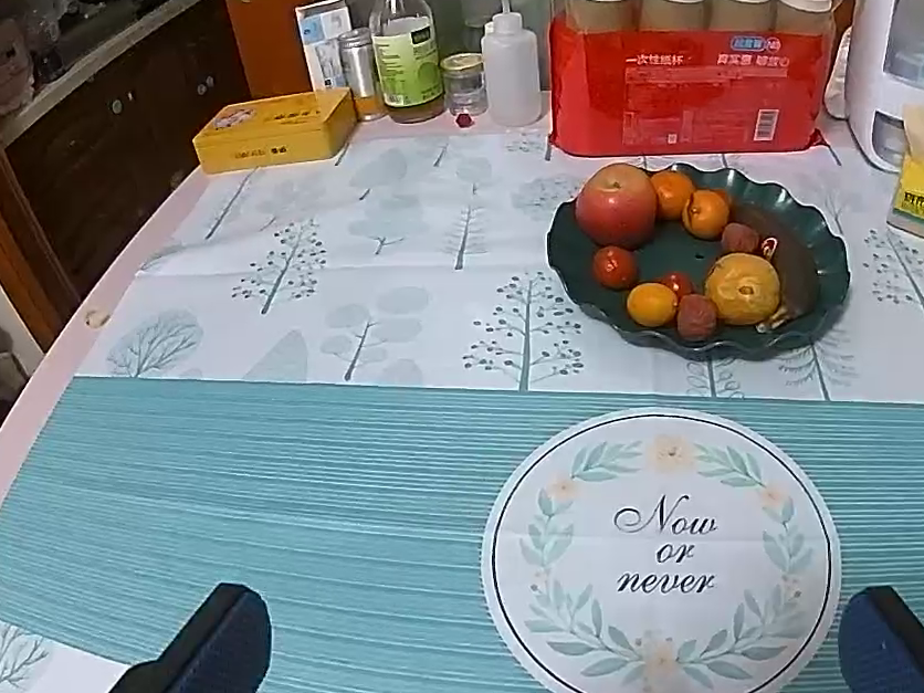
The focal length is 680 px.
Input: From which side should air be blown at the apple to move it toward the photo's middle, right or left?
Output: right
Input: Which would need a bigger patch of clear table to be put down, the apple or the white patterned plate at (658, 555)?
Output: the white patterned plate
Input: From one position equally far from both, which of the apple or the white patterned plate at (658, 555) would only fit entirely in the frame at a wider zoom?
Output: the white patterned plate
